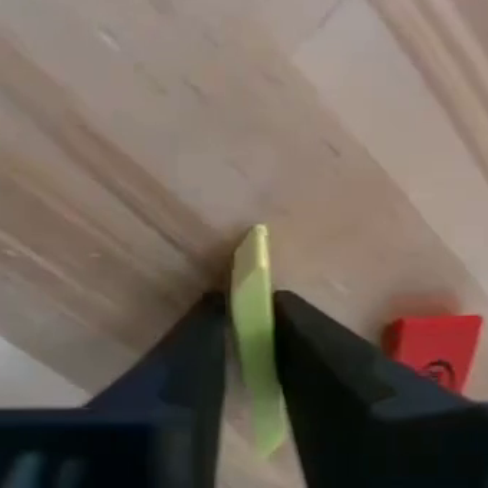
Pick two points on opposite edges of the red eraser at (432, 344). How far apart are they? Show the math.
Real span: about 2.3 cm
Endpoints: (383, 331), (475, 356)
Span in pixels = sqrt((475 - 383)^2 + (356 - 331)^2) = 95 px
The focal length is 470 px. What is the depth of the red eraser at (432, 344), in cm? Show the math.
Depth = focal length * real span / span in pixels = 470 * 2.3 / 95 = 11.4 cm
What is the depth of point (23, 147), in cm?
9.1
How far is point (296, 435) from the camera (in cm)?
8.9
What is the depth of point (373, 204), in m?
0.104
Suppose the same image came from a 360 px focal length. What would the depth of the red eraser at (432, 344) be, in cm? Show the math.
Depth = focal length * real span / span in pixels = 360 * 2.3 / 95 = 8.7 cm
